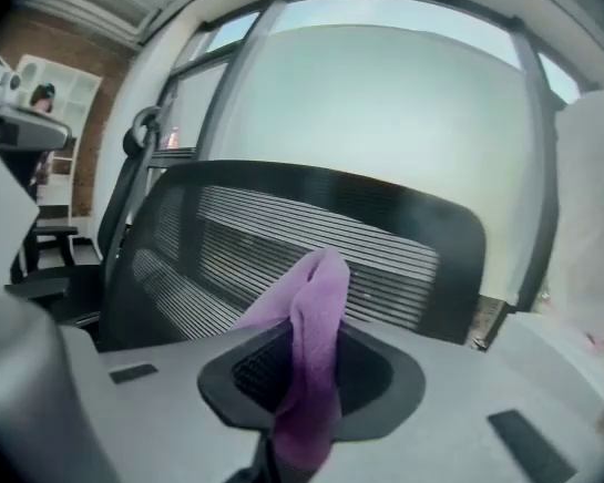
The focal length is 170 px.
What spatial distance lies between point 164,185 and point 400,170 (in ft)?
2.45

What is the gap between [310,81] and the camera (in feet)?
2.05

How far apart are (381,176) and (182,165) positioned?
0.65 metres

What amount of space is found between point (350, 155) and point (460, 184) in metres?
0.48

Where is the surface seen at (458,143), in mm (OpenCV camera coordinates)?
(641, -404, 457)

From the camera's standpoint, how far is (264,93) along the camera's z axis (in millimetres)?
717

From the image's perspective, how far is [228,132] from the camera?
82.6 centimetres

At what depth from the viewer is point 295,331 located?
96mm

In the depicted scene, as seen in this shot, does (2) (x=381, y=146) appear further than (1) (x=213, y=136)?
No

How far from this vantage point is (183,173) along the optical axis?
251 mm

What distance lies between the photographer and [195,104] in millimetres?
930

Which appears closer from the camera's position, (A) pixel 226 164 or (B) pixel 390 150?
(A) pixel 226 164

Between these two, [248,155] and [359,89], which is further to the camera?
[248,155]

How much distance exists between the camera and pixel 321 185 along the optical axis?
161mm

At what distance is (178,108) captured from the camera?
3.327ft

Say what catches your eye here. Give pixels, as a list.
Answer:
- purple cloth [314,290]

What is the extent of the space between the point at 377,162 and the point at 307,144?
12.44 inches

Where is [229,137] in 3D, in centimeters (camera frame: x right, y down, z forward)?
(-42.1, -58.6, 82.7)
